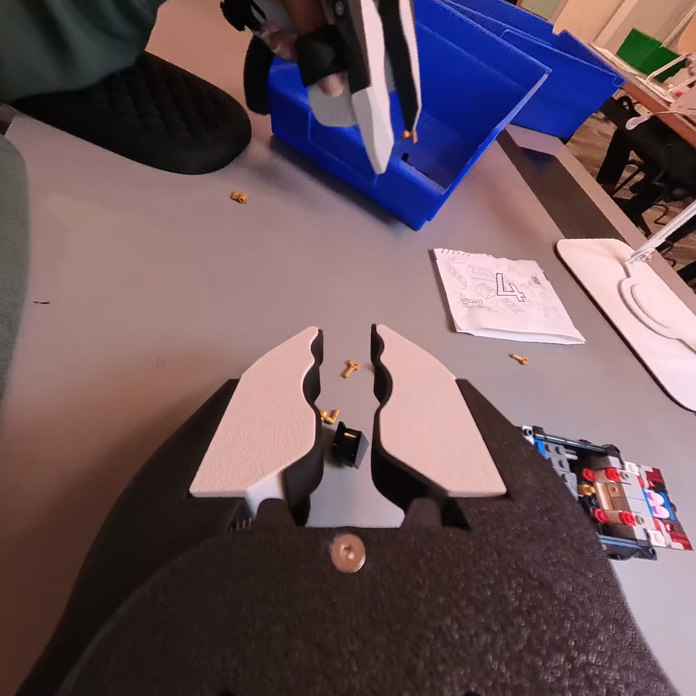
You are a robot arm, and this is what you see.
[request] how far away is the point at <656, 186> from the printed white paper bag near <504, 297>
[reply] Straight line: 163.3 centimetres.
[request] Need to know the nearer one: the point at <656, 186> or the printed white paper bag near <504, 297>.
[reply] The printed white paper bag near <504, 297> is in front.
[request] Say the depth of the point at <653, 343>.
[reply] 31.2 centimetres, roughly.
[request] What's the distance between the point at <315, 93> and the point at <664, 328>?
[reply] 42.5 centimetres
[request] Less than 7 centimetres from the camera: is that where the point at <215, 384> is?
[reply] Nope.
[request] What's nearer the camera in this picture, the point at <38, 491> or the point at <315, 93>?
[reply] Going with the point at <38, 491>.
